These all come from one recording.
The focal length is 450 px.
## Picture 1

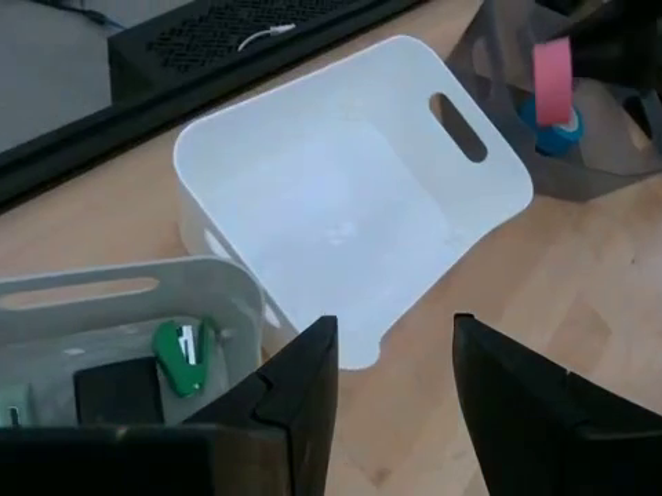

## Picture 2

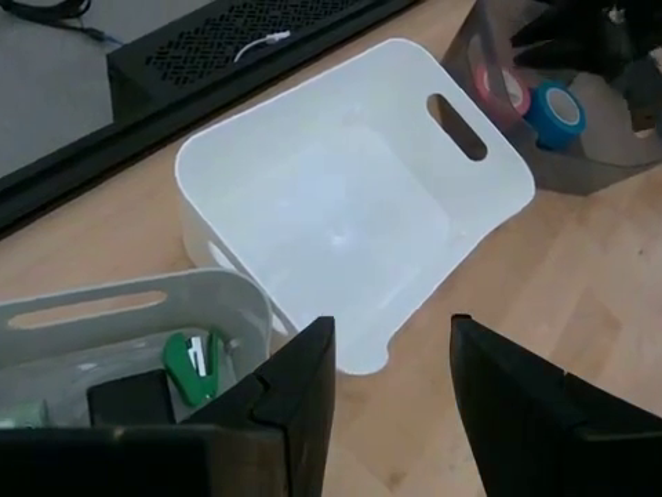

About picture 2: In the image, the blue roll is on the right.
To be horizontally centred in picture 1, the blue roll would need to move left.
